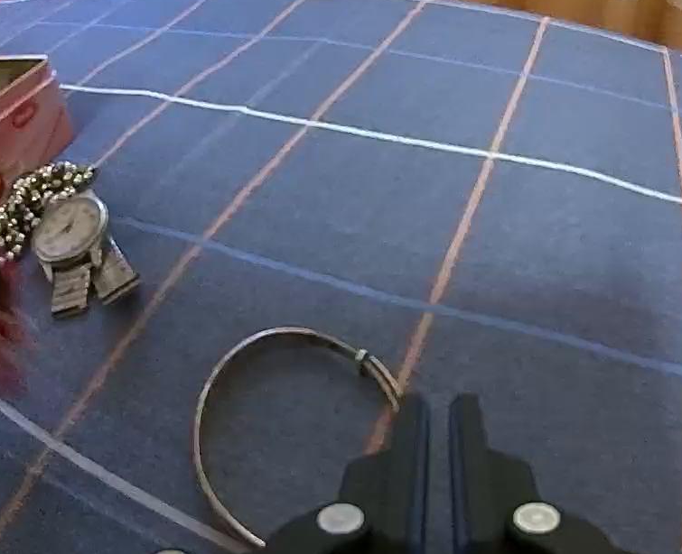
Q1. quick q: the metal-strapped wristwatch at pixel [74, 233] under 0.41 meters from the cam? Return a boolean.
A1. true

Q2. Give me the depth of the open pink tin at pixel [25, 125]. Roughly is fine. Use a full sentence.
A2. The camera depth at the open pink tin at pixel [25, 125] is 0.24 meters.

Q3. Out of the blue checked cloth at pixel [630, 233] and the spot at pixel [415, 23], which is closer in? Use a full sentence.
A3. From the camera's viewpoint, the closer of the blue checked cloth at pixel [630, 233] and the spot at pixel [415, 23] is the blue checked cloth at pixel [630, 233].

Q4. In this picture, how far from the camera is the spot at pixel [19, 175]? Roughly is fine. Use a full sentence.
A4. Measured from the camera, the spot at pixel [19, 175] is 0.24 meters away.

